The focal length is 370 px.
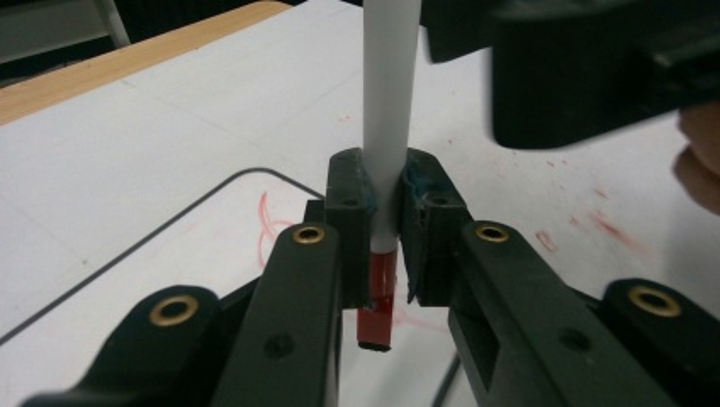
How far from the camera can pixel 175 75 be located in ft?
1.047

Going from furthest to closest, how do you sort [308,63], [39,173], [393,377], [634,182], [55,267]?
[308,63] → [634,182] → [39,173] → [55,267] → [393,377]

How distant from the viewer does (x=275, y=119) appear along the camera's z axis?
0.280m

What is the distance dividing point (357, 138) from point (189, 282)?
0.492 ft

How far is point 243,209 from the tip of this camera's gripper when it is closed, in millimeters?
123

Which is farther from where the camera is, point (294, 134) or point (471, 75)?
point (471, 75)

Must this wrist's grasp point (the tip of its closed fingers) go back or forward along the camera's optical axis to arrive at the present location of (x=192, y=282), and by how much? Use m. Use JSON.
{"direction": "forward", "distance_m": 0.066}

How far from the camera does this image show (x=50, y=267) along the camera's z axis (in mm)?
179

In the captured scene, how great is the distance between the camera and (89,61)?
1.221 ft

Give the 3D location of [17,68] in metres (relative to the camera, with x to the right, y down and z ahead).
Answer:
(-1.180, -0.467, 1.263)

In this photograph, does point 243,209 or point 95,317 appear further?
point 243,209

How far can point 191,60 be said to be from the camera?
0.341 meters

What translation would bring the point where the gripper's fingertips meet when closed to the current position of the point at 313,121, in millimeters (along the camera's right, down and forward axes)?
(-41, -59, 174)

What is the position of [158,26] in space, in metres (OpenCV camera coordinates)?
(-0.748, -0.660, 1.357)

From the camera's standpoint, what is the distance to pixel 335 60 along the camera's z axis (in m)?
0.359

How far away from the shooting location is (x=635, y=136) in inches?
11.55

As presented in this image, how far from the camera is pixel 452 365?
15.4 cm

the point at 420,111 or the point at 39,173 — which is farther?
the point at 420,111

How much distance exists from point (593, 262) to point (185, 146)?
10.30 inches

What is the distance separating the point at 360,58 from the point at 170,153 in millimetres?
207

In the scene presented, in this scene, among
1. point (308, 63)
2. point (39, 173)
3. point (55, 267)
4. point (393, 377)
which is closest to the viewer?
point (393, 377)

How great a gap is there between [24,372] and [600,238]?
283mm

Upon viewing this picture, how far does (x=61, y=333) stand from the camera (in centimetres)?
15.4

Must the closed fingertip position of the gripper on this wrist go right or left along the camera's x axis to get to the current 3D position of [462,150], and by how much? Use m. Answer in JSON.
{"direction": "right", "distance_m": 0.069}

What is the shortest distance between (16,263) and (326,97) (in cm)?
22.4

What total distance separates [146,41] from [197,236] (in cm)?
32.6

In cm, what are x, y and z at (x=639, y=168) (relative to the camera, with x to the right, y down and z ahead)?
(20.1, -2.5, 26.3)
